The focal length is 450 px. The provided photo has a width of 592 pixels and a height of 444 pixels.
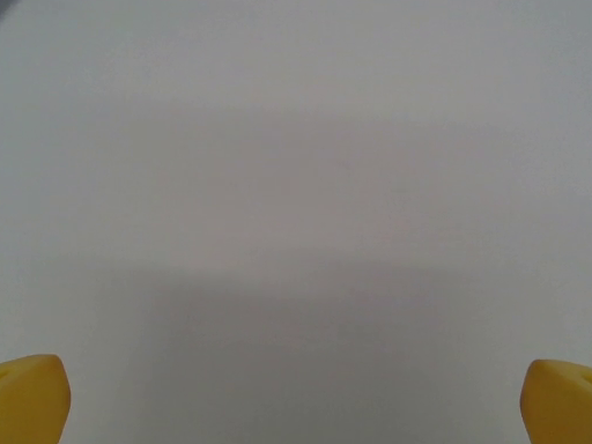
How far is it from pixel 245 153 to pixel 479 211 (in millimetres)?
107

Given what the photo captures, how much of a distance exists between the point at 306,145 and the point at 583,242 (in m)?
0.123

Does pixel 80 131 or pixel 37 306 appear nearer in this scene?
pixel 37 306

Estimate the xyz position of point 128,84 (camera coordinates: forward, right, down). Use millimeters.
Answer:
(245, -91, -75)

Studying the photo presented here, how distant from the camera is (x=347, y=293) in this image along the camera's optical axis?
0.569 feet

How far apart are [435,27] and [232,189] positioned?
15.7cm

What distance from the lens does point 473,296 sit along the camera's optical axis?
0.170 meters

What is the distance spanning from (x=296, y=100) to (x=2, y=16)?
0.691 ft

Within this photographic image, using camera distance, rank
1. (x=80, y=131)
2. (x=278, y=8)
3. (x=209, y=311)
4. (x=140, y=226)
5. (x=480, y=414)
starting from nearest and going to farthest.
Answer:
1. (x=480, y=414)
2. (x=209, y=311)
3. (x=140, y=226)
4. (x=80, y=131)
5. (x=278, y=8)

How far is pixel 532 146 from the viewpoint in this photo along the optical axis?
0.207 m

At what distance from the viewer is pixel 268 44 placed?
25.7 centimetres

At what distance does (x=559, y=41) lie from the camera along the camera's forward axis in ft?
0.810

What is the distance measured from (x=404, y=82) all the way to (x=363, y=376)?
0.151 metres

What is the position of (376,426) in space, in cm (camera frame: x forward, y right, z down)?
(14.8, 2.6, 6.6)

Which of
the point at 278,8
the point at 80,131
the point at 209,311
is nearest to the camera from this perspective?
the point at 209,311

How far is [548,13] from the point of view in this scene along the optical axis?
0.261 metres

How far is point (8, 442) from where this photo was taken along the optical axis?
0.077 metres

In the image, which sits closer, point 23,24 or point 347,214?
point 347,214

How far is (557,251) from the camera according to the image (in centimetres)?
17.8

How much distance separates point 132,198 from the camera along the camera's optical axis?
0.666 feet

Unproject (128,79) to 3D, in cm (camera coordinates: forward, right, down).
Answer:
(24.8, -9.2, -7.9)

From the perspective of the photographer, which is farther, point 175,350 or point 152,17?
point 152,17

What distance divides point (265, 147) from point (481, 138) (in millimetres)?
102
